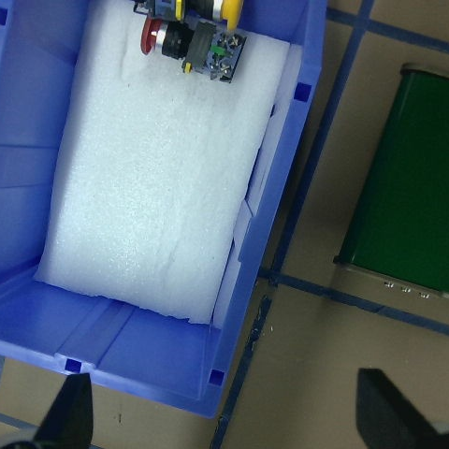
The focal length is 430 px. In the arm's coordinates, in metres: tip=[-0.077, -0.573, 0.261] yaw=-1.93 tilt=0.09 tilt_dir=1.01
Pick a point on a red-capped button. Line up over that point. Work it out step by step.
Red-capped button: at (152, 36)
Spot straight below the gripper: (225, 278)
Error right in the image ~ -0.054 m
Error up in the image ~ 0.187 m
Image right, in the arm's axes = (cos(yaw), sin(yaw)) = (cos(-1.93), sin(-1.93)) = (-0.352, -0.936)
Image up, in the arm's axes = (-sin(yaw), cos(yaw)) = (0.936, -0.352)
Move = error right * image right + error up * image up = -0.054 * (-0.352, -0.936) + 0.187 * (0.936, -0.352) = (0.194, -0.015) m
Goal = tip + move = (-0.077, -0.573) + (0.194, -0.015) = (0.117, -0.588) m
Length of the move = sqrt(0.194**2 + (-0.015)**2) = 0.195 m
Lined up before moving (within 0.02 m)? 0.195 >= 0.02, so no
